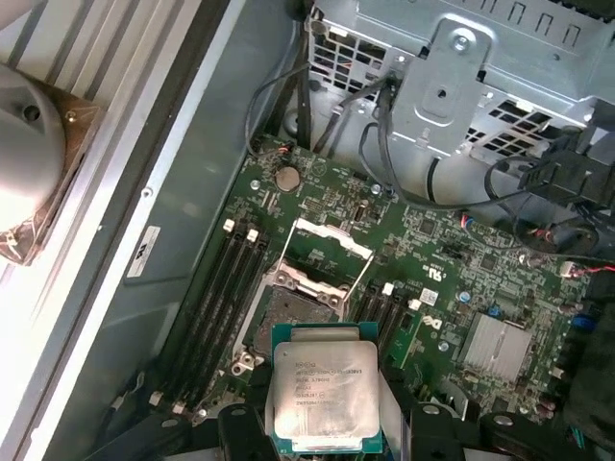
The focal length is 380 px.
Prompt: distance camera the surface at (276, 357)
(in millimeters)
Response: 158mm

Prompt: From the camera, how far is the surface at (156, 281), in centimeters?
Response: 24.4cm

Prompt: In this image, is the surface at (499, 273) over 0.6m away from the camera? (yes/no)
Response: No

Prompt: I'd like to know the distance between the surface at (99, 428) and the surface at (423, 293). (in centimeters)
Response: 25.7cm

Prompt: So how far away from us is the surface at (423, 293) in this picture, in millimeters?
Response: 314mm

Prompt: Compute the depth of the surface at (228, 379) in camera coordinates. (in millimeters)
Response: 310mm

